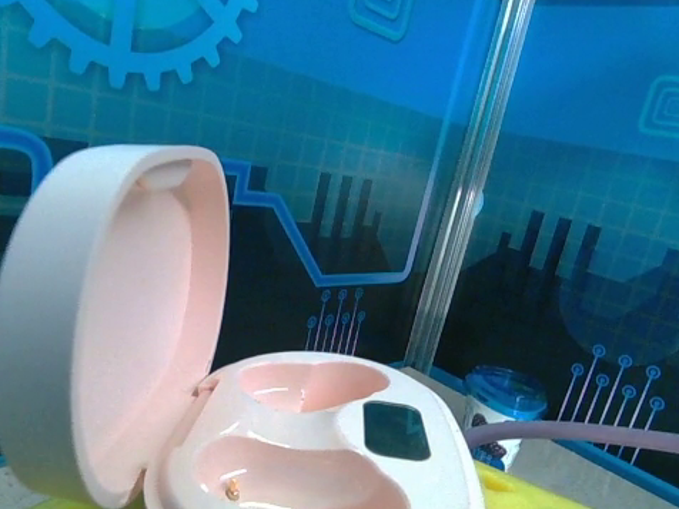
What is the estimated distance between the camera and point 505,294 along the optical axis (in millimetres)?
909

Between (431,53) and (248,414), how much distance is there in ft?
2.645

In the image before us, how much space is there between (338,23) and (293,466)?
0.672m

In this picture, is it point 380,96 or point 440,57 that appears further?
point 440,57

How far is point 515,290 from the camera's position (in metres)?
0.898

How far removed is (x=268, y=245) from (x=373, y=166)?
20.0cm

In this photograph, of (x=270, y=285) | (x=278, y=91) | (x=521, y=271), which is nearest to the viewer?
(x=278, y=91)

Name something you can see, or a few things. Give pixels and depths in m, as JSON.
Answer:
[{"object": "open charging case", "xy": [315, 496], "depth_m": 0.064}]

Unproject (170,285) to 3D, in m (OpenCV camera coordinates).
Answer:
(-0.026, 0.005, 0.085)

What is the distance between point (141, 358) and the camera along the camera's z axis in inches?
3.05

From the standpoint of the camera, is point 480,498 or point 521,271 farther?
point 521,271

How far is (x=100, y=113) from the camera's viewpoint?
492mm

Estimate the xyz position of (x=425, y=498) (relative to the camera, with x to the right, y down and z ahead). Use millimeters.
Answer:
(9, 27, 59)

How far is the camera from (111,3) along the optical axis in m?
0.475

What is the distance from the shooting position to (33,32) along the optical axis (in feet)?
1.431

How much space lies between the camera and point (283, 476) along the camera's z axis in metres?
0.065

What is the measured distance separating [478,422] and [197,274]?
0.609 meters

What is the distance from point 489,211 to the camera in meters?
0.928
